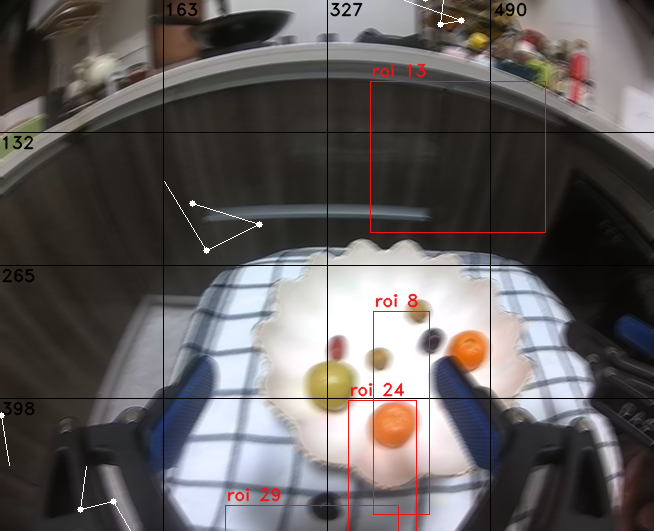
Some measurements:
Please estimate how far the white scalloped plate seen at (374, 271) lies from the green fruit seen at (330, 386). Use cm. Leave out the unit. 17.1
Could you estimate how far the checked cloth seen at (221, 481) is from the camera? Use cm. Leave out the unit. 18.3
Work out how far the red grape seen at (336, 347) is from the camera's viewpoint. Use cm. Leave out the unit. 28.6
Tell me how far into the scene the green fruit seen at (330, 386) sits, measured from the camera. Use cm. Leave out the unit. 22.3
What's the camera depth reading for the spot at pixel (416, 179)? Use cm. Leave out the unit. 60.0
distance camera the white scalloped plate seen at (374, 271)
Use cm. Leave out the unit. 35.0
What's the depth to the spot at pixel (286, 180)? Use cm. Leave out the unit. 61.5
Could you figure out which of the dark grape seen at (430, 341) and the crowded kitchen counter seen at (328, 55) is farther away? crowded kitchen counter
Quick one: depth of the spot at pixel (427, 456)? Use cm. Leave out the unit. 19.2
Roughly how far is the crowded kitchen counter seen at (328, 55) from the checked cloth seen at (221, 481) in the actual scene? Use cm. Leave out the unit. 65.4
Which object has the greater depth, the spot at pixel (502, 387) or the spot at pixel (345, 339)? spot at pixel (345, 339)
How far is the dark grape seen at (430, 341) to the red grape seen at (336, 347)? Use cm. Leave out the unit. 10.7
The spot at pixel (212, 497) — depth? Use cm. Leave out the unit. 16.9
